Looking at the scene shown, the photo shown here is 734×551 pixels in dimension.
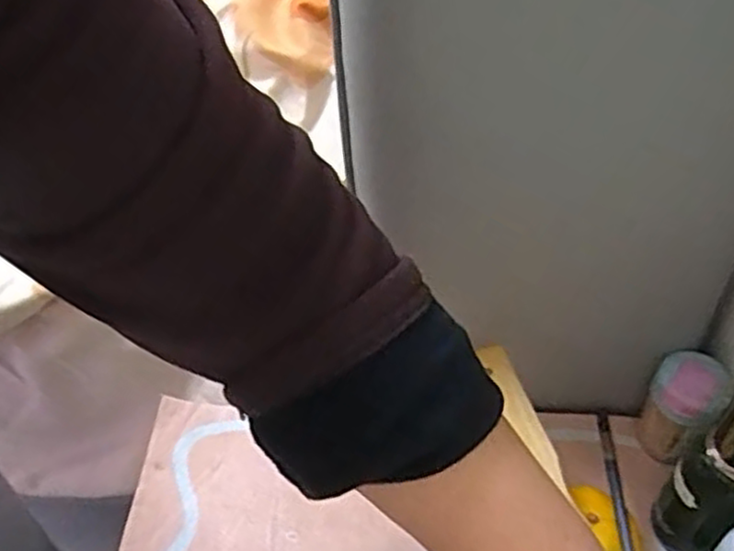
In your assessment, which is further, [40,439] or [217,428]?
[40,439]

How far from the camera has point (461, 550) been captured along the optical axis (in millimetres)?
299

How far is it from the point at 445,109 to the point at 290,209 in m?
0.267

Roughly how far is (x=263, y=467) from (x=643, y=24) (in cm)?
38.1

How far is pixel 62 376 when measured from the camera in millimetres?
698

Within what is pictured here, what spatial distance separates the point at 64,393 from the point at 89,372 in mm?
56

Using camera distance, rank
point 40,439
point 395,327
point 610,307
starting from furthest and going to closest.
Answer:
point 40,439 → point 610,307 → point 395,327

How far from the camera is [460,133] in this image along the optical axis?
20.44 inches

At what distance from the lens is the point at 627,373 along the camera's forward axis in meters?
0.552

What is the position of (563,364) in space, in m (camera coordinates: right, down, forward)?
(0.156, 0.070, 0.574)

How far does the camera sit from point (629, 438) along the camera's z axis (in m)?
0.527

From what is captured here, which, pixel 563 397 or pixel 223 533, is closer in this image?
pixel 223 533

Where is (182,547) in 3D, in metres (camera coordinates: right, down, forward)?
(-0.122, 0.180, 0.491)

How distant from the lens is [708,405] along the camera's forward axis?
0.465 meters

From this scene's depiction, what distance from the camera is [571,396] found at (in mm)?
574

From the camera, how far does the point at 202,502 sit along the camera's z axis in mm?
511

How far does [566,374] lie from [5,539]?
0.523 meters

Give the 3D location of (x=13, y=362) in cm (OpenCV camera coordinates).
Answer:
(-33.8, 8.3, 70.6)

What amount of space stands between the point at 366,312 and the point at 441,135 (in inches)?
10.90

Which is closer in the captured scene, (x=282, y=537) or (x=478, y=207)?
(x=282, y=537)

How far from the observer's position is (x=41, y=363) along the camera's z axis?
69.3 cm

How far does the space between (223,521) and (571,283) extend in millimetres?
306

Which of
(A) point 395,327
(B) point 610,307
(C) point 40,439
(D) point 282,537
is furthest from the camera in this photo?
(C) point 40,439
